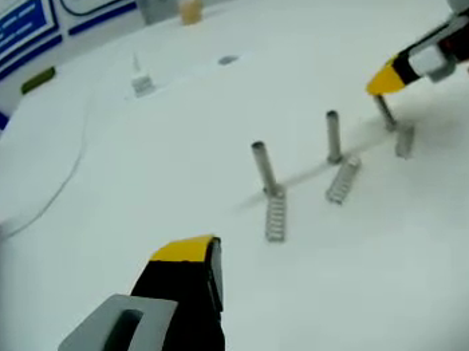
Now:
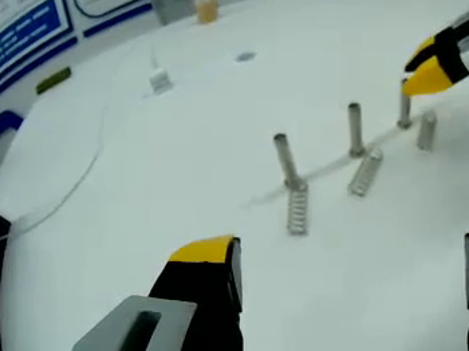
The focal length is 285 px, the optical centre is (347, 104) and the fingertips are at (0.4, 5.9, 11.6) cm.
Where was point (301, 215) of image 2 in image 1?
[280, 221]
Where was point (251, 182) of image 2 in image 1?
[230, 188]
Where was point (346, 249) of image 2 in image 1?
[324, 256]
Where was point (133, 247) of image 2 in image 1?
[116, 250]
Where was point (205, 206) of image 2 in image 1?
[186, 211]
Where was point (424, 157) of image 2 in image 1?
[401, 164]
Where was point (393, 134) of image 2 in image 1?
[371, 141]
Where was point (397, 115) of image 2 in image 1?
[376, 123]
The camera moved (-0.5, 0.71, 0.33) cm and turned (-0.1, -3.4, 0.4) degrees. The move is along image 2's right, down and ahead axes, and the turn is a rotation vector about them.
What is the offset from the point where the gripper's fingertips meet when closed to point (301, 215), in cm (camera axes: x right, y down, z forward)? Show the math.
Match in image 1: (280, 221)
Lens distortion: too large to triangulate
Depth ≈ 22.5 cm
Right of the camera ≈ -3.9 cm
Down from the camera ≈ 9.4 cm
Offset = (right, down, depth) − fingertips = (-3.9, 9.4, 22.5) − (0.4, 5.9, 11.6) = (-4.3, 3.5, 10.9) cm
If I closed now, would that point be between the fingertips? no
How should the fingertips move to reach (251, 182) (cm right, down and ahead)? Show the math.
Match in image 1: (230, 188)
Lens distortion: too large to triangulate
Depth ≈ 26.1 cm
Right of the camera ≈ -9.5 cm
Down from the camera ≈ 7.7 cm
Offset = (right, down, depth) − fingertips = (-9.5, 7.7, 26.1) − (0.4, 5.9, 11.6) = (-9.9, 1.8, 14.5) cm
If I closed now, would that point be between the fingertips? no
